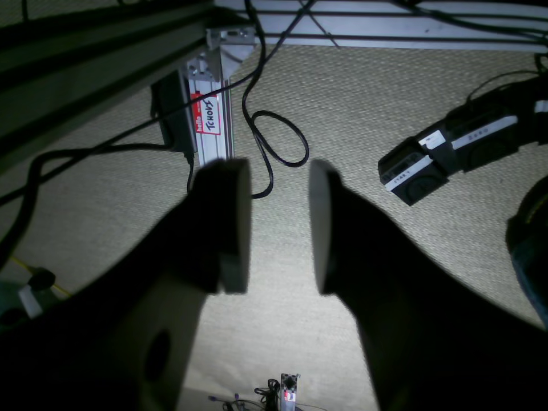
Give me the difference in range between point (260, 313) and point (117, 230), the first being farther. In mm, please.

About 165mm

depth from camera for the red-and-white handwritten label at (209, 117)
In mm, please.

About 606mm

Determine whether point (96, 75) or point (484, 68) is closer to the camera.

Point (96, 75)

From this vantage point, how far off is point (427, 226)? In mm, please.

About 766mm

